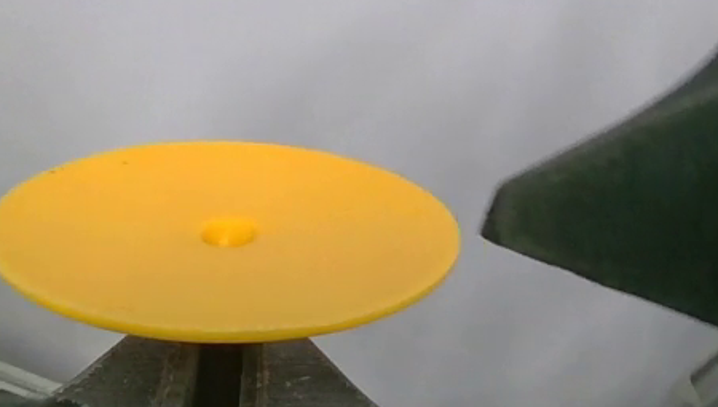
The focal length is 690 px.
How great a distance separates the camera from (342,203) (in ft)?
0.39

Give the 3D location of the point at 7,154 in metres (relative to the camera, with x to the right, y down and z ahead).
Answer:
(-0.269, -0.038, 0.495)

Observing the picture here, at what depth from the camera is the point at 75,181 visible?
11.7 cm

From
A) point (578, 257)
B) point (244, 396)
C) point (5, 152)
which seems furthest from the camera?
point (5, 152)

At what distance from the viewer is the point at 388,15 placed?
16.57 inches

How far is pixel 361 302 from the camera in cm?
8.8

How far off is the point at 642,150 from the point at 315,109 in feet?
1.06

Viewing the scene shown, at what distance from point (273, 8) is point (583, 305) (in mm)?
317

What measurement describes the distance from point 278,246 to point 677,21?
388 millimetres

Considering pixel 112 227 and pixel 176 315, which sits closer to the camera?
pixel 176 315

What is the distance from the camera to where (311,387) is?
0.08 meters

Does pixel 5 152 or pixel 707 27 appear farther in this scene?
pixel 5 152

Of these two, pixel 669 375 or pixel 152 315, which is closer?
pixel 152 315

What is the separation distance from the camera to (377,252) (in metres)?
0.10

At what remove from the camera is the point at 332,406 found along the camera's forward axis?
0.255 feet

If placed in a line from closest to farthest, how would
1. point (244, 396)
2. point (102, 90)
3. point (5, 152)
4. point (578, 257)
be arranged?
1. point (244, 396)
2. point (578, 257)
3. point (102, 90)
4. point (5, 152)

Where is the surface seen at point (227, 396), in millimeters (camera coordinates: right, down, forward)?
(-18, 26, 91)

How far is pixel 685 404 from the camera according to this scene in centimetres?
57.9

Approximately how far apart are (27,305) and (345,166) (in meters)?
0.55

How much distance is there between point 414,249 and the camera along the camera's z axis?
0.337 ft

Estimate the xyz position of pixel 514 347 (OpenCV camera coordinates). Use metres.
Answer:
(0.121, 0.114, 0.569)

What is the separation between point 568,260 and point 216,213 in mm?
78

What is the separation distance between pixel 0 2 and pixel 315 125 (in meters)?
0.23
